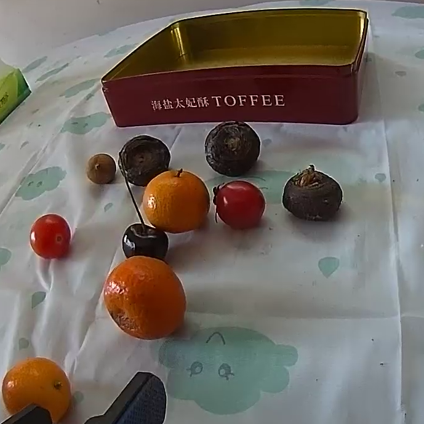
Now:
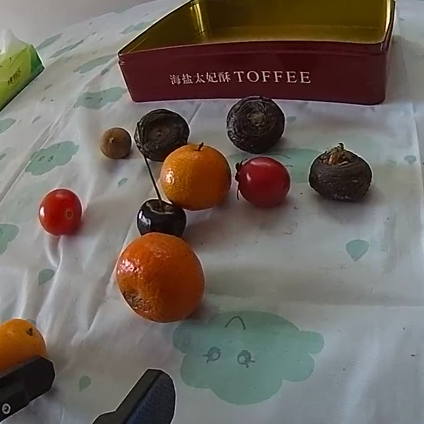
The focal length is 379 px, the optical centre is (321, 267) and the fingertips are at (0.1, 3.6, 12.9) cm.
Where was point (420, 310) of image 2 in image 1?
[388, 322]
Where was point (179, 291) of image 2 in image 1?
[162, 310]
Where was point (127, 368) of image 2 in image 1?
[117, 383]
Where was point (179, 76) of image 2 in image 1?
[160, 101]
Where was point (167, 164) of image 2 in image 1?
[148, 189]
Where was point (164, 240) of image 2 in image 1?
[146, 263]
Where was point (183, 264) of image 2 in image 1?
[165, 285]
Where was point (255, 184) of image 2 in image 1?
[231, 207]
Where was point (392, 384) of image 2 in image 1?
[362, 393]
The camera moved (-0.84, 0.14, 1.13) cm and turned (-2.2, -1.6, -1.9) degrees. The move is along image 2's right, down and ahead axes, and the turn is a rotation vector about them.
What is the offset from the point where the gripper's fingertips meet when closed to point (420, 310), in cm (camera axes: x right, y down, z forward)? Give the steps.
Same point in image 1: (388, 322)
Lens distortion: small
Without the rotation = (388, 322) rotated by (2.2, 1.6, 1.9) degrees = (397, 310)
Parallax in x = 397 - 420 = -23 px
Pixels from centre = 397 - 321 = 76 px
Depth = (focal length · move right - pixels from centre · move ahead) / parallax = (379 · (-0.84) - 76 · 1.13) / (-23) = (-318.36 - 85.88) / (-23) = -404.24 / (-23) = 17.6 cm
Right of the camera = (x - centre x) · depth / focal length = (420 - 321) · 17.6 / 379 = 4.6 cm
Down from the camera = (y - centre y) · depth / focal length = (310 - 267) · 17.6 / 379 = 2.0 cm
Offset = (right, down, depth) - fingertips = (4.6, 2.0, 17.6) - (0.1, 3.6, 12.9) = (4.5, -1.6, 4.7) cm
Between the fingers? no
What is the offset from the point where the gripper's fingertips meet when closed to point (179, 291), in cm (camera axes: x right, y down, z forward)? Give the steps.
Same point in image 1: (162, 310)
Lens distortion: too large to triangulate
Estimated depth ≈ 15.1 cm
Right of the camera ≈ -5.9 cm
Down from the camera ≈ 1.0 cm
Offset = (right, down, depth) - fingertips = (-5.9, 1.0, 15.1) - (0.1, 3.6, 12.9) = (-6.0, -2.6, 2.2) cm
Between the fingers? no
